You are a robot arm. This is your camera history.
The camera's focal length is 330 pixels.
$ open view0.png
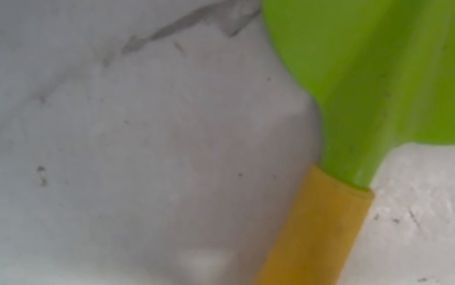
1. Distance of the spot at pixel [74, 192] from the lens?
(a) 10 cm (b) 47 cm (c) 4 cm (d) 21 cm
a
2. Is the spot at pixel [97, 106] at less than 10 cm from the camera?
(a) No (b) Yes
b
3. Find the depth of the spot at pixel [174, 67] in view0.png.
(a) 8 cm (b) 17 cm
a
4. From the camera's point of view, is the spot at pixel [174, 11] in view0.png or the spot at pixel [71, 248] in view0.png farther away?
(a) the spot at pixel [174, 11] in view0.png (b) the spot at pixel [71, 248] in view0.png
b
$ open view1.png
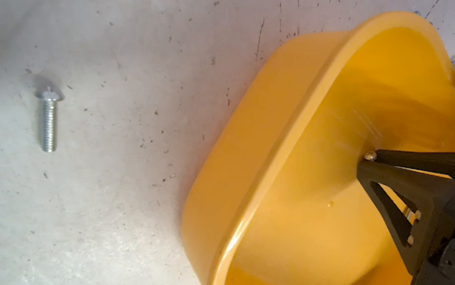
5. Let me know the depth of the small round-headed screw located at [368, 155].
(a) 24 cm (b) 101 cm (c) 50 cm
a
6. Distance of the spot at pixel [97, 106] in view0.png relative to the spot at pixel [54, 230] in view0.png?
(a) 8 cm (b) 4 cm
b
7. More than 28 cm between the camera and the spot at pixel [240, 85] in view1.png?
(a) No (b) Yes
a
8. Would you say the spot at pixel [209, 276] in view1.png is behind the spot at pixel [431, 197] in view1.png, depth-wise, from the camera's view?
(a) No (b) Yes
a
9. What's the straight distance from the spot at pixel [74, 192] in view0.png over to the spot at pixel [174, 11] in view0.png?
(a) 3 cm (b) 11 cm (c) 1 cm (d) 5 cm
d
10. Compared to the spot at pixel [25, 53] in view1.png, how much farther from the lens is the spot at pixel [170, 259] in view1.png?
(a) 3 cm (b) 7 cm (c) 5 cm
c
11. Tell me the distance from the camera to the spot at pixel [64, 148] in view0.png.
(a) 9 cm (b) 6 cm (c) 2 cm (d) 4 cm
a
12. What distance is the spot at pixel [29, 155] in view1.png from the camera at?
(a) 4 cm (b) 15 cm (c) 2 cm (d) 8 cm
b
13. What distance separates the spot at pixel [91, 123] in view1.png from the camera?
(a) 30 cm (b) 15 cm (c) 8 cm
b
